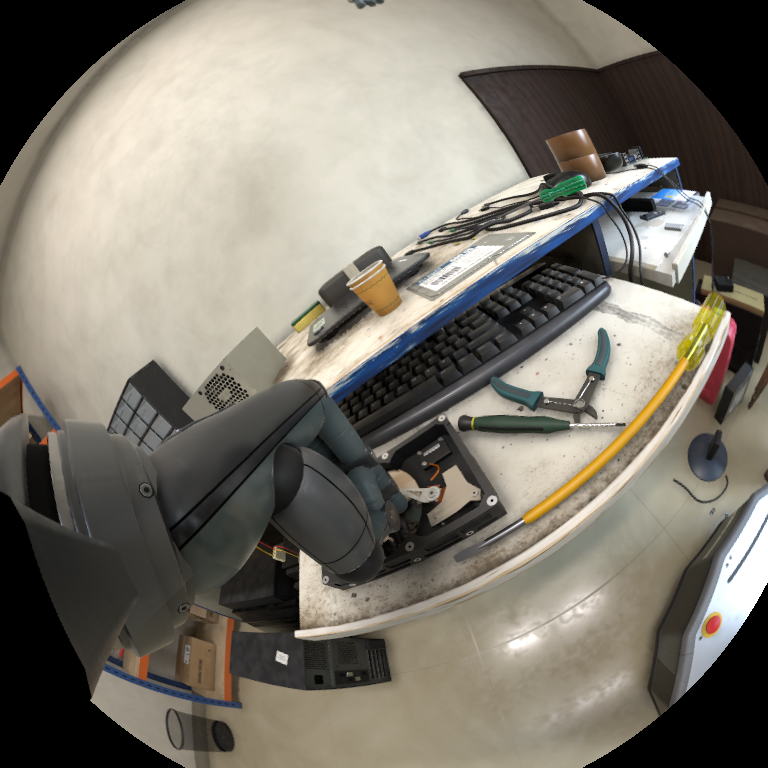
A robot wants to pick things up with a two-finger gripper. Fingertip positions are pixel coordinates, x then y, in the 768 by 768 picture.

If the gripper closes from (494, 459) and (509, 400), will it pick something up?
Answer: No

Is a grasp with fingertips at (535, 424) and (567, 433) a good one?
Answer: No

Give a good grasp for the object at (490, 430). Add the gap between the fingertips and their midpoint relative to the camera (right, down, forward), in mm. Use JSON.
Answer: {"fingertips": [[512, 444], [521, 413]], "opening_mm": 30, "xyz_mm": [106, 36, 188]}

